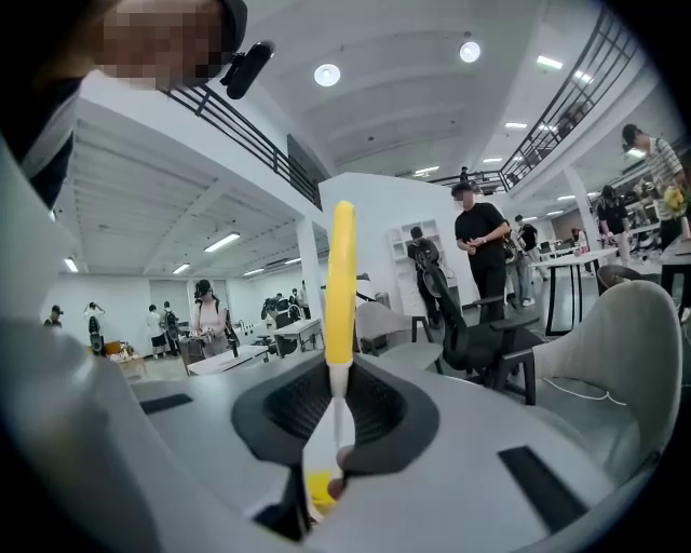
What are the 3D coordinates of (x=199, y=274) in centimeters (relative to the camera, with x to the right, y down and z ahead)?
(-550.5, 8.7, 500.8)

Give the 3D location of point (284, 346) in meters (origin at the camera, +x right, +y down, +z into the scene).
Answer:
(-0.968, 1.194, 2.433)

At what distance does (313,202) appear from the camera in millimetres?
3864

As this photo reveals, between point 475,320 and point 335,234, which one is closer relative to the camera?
point 335,234

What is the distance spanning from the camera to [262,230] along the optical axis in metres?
3.598

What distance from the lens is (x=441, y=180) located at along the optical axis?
4.144m

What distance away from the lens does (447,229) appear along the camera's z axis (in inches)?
109.45

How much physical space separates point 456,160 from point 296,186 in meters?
6.290

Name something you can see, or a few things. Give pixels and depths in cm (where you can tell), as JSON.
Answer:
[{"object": "black office chair", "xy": [481, 328], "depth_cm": 82.9}, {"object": "mezzanine railing", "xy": [568, 104]}]

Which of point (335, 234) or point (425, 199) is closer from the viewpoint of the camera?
point (335, 234)

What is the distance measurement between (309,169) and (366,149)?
7.145 ft

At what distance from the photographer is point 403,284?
2.877m

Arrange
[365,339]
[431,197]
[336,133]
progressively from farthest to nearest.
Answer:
1. [336,133]
2. [431,197]
3. [365,339]

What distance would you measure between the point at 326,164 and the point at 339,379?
19.576 ft

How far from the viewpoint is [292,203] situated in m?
2.647

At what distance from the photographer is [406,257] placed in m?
2.923

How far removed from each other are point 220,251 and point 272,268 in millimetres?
1864

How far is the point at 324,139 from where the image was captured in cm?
424.2
